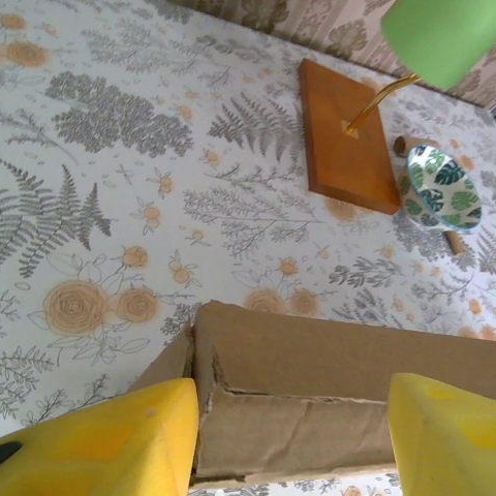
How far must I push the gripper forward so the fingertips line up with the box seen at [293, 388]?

21 millimetres

